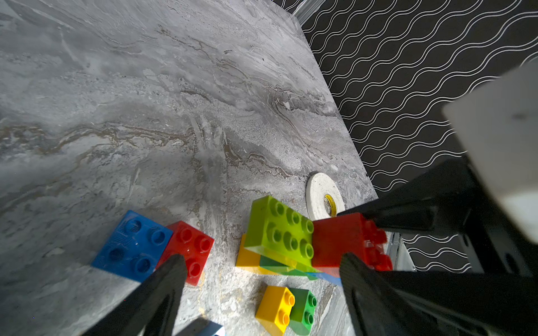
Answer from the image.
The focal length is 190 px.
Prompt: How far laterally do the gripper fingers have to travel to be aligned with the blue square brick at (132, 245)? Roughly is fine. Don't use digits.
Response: eight centimetres to the left

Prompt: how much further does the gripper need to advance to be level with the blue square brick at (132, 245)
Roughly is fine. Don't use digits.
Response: two centimetres

